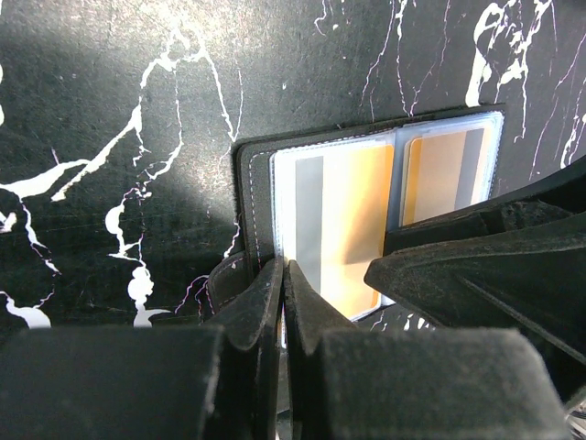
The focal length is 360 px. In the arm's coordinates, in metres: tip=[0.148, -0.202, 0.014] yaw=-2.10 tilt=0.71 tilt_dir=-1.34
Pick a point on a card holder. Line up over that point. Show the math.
Card holder: pixel (248, 183)
Where the gripper would land: (274, 262)
Gap right in the image ≈ -0.012 m
Gap up in the image ≈ 0.038 m
Image right, in the arm's axes = (cos(yaw), sin(yaw)) = (cos(-2.10), sin(-2.10)) = (-0.505, -0.863)
Image up, in the arm's axes = (-sin(yaw), cos(yaw)) = (0.863, -0.505)
Move = gap right · image right + gap up · image up = -0.012 · (-0.505, -0.863) + 0.038 · (0.863, -0.505) = (0.039, -0.009) m
New position = tip + move = (0.148, -0.202) + (0.039, -0.009) = (0.187, -0.211) m
Length of the move = √(0.039² + (-0.009)²) = 0.040 m
Lined up already (within 0.02 m)? 0.040 ≥ 0.02, so no
